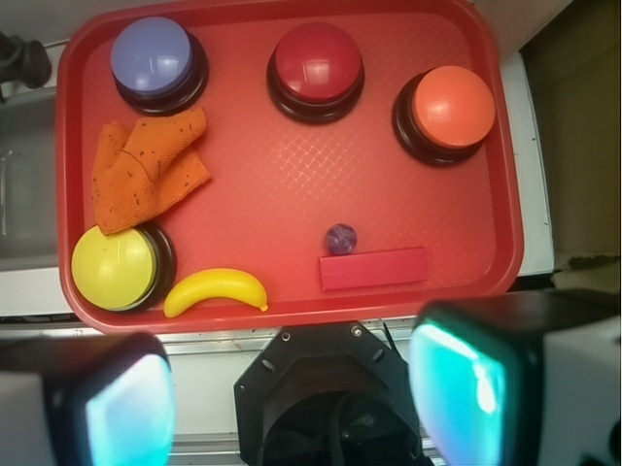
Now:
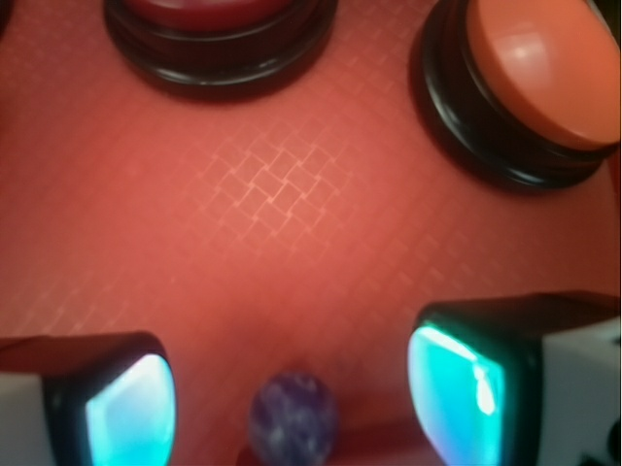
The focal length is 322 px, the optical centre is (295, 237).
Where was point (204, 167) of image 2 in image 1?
[308, 150]
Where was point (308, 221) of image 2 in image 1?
[347, 173]
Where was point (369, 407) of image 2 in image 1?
[367, 243]
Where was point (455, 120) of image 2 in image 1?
[407, 138]
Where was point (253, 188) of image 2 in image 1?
[327, 159]
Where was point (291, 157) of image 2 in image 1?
[342, 148]
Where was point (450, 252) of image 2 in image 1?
[402, 188]
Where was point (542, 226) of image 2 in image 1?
[445, 180]
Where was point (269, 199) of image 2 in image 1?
[333, 164]
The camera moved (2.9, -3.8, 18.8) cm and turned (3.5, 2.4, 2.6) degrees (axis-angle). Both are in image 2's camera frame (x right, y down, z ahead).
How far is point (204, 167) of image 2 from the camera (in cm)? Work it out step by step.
In image 1: (308, 150)
Lens distortion: small
Without the rotation = (308, 150) rotated by (-3.5, -2.4, -2.6) degrees = (291, 171)
Disparity in x = 291 − 204 = 87 px
Pixels from centre = 291 − 295 = -4 px
Depth = (focal length × move right − pixels from centre × move ahead) / disparity = (322 × 2.9 − (-4) × 18.8) / 87 = (933.8 − (-75.2)) / 87 = 1009 / 87 = 11.6 cm
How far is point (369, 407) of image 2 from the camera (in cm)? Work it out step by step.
In image 1: (367, 243)
Lens distortion: small
Without the rotation = (367, 243) rotated by (-3.5, -2.4, -2.6) degrees = (354, 260)
Disparity in y = 260 − 407 = -147 px
Pixels from centre = 260 − 237 = 23 px
Depth = (focal length × move down − pixels from centre × move ahead) / disparity = (322 × (-3.8) − 23 × 18.8) / (-147) = (-1223.6 − 432.4) / (-147) = -1656 / (-147) = 11.3 cm
